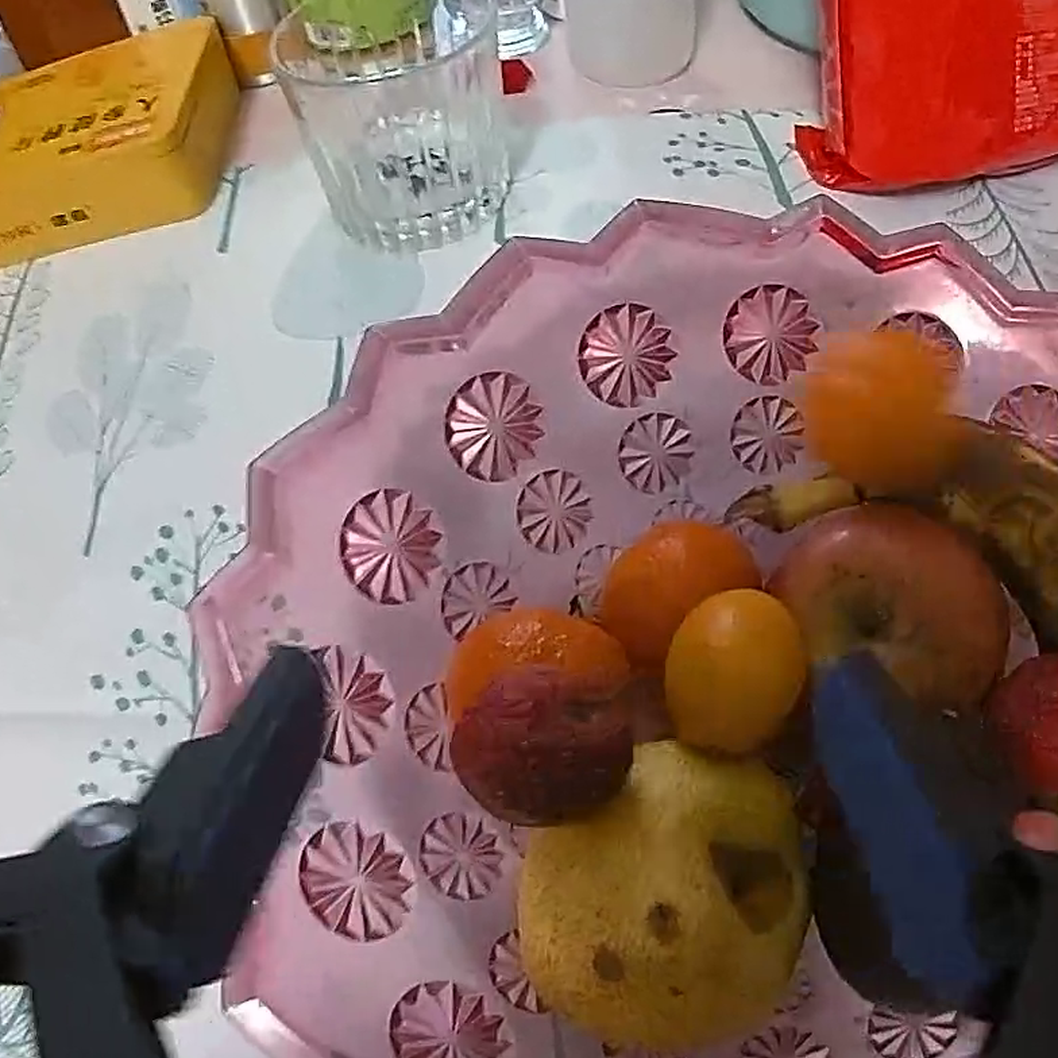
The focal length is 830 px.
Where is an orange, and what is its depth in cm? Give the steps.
Location: (497, 644)
Opposite edges: (445, 670), (617, 642)
Span in pixels = √((617 − 445)² + (670 − 642)²) = 174 px
Actual span ≈ 4.0 cm
Distance from the camera = focal length × actual span / span in pixels = 830 × 4.0 / 174 = 19.1 cm
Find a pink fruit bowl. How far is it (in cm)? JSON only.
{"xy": [602, 389], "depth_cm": 23.5}
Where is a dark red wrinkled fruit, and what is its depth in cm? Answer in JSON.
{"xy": [541, 748], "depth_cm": 14.2}
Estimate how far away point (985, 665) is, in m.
0.169
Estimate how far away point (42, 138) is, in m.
0.307
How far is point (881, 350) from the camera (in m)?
0.189
